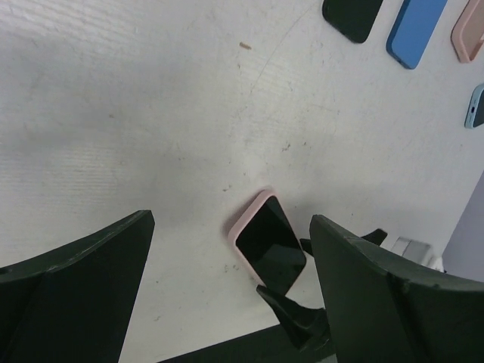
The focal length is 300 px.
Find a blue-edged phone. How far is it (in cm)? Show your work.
Position in the image: (474, 119)
Endpoints: (474, 90), (474, 127)
Apparent size = 127 - 90 = 37 px
Real size: about 6.5 cm
Distance from the camera = focal length * real size / apparent size = 300 * 6.5 / 37 = 52.7 cm
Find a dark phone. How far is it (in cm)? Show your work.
Position in the image: (268, 242)
Endpoints: (251, 265), (293, 233)
Apparent size = sqrt((293 - 251)^2 + (265 - 233)^2) = 53 px
Real size: about 6.4 cm
Distance from the camera = focal length * real size / apparent size = 300 * 6.4 / 53 = 36.2 cm
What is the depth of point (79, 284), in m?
0.08
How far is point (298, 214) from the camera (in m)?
0.37
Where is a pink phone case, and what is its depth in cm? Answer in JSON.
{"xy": [467, 33], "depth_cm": 41.4}
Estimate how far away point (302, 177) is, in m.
0.35
